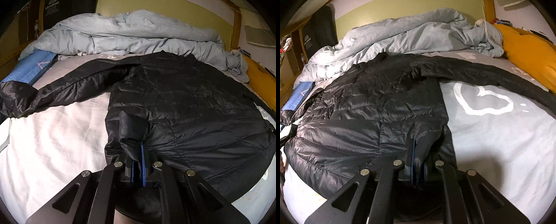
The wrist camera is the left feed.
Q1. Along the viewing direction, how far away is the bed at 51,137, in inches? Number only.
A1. 4.9

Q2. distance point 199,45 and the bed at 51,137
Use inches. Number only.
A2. 29.8

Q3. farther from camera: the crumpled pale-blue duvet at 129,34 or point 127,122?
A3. crumpled pale-blue duvet at 129,34

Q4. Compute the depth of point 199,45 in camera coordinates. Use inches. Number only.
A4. 17.8

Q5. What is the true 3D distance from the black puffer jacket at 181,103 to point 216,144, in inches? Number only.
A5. 3.9

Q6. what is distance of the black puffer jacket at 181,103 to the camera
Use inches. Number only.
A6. 7.4

